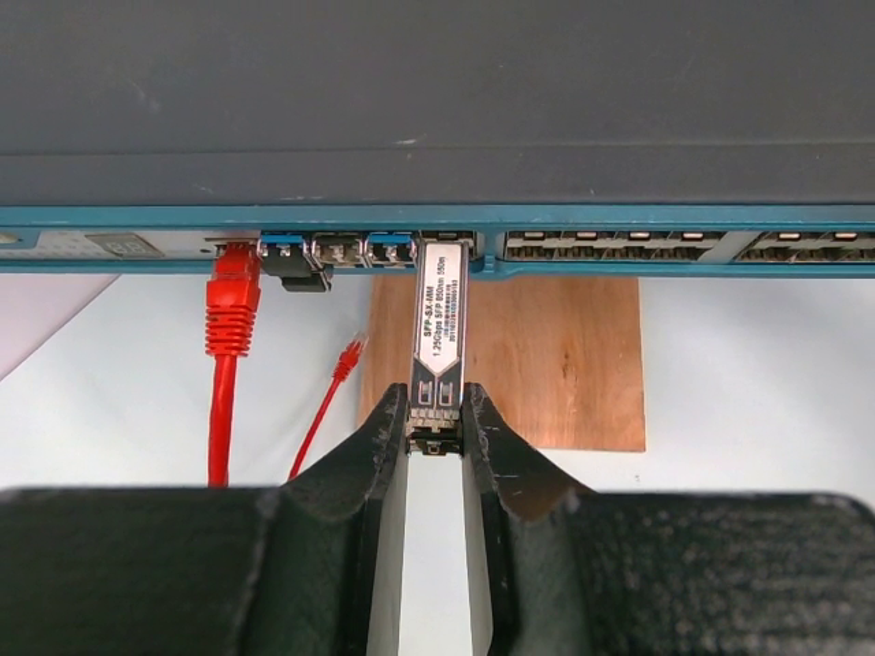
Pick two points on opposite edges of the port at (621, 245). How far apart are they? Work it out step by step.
Physical size ~ 5.8 cm
Edge pixels: (505, 244), (712, 246)
Size in pixels = sqrt((712 - 505)**2 + (246 - 244)**2) = 207 px
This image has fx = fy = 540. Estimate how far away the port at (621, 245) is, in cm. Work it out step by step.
Depth = focal length * physical size / size in pixels = 540 * 5.8 / 207 = 15.1 cm
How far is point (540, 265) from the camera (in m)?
0.17
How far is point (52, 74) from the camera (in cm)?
15.3
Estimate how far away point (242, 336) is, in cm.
15.6
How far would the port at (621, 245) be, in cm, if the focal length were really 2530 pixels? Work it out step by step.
Depth = focal length * physical size / size in pixels = 2530 * 5.8 / 207 = 70.9 cm
